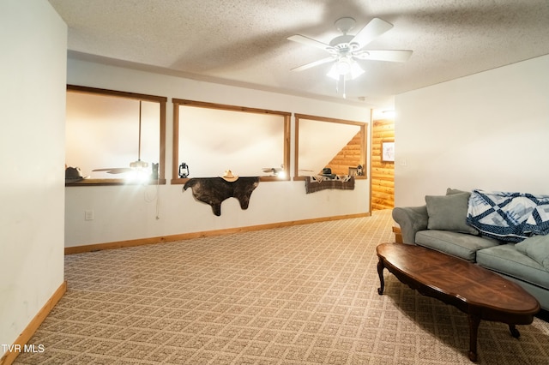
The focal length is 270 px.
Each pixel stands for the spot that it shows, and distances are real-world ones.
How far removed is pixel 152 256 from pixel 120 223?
766mm

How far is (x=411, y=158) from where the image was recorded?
4.46 m

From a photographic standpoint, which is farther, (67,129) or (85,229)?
(67,129)

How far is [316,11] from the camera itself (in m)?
2.17

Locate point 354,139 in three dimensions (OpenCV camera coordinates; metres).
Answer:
(2.17, -1.17, 7.22)

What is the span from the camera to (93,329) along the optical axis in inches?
73.2

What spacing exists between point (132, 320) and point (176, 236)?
2.11 metres

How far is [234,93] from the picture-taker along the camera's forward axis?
440cm

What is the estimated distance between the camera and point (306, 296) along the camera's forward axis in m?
2.38

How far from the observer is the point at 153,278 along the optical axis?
269cm

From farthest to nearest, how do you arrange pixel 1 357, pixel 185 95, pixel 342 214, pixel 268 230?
pixel 342 214, pixel 268 230, pixel 185 95, pixel 1 357

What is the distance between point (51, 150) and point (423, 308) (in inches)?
128

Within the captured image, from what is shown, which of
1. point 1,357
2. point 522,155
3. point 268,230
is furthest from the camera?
point 268,230

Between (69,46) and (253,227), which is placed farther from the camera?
(253,227)

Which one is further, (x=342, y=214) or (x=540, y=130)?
(x=342, y=214)

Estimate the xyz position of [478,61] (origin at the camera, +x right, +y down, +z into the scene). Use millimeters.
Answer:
(2414, -1438, 3158)

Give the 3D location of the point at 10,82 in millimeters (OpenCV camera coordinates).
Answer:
(-1551, -588, 1567)

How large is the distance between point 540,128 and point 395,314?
283 cm

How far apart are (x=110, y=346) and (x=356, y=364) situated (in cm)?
152

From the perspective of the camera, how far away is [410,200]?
4523 millimetres

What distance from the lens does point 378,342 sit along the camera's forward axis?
5.77ft

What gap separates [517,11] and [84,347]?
4006 millimetres

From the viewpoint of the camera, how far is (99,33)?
264 centimetres
